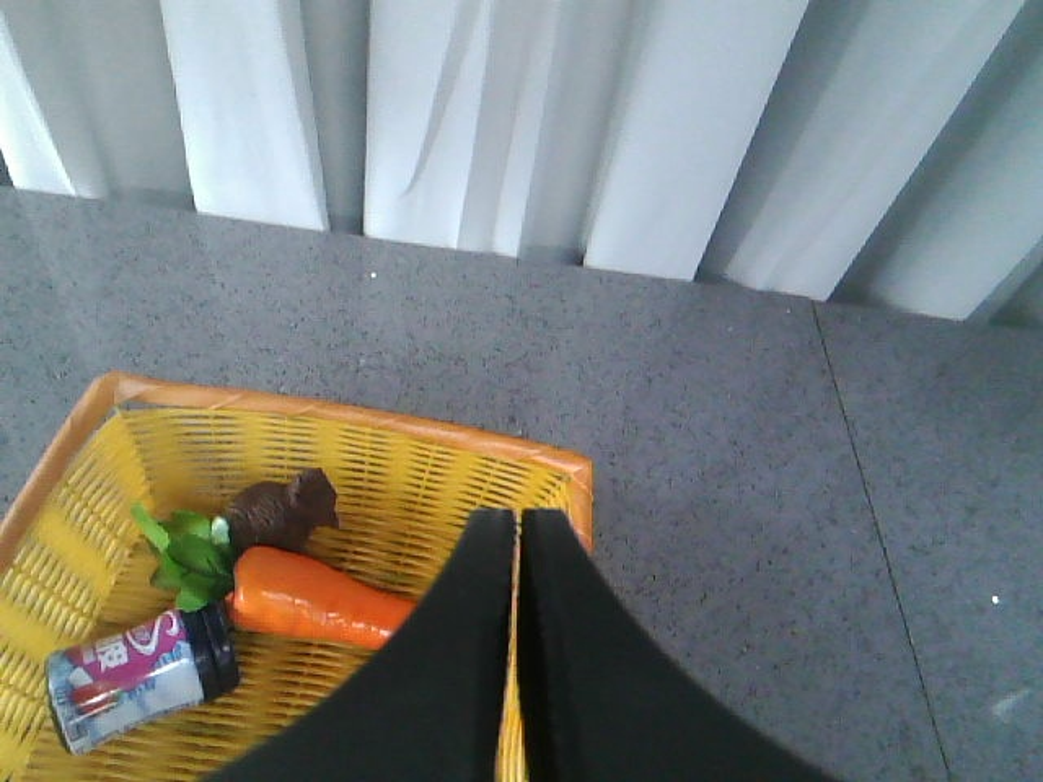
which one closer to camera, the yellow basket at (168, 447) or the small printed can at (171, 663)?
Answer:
small printed can
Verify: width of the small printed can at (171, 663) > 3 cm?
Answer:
Yep
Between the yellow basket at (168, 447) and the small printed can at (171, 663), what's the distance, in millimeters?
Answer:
129
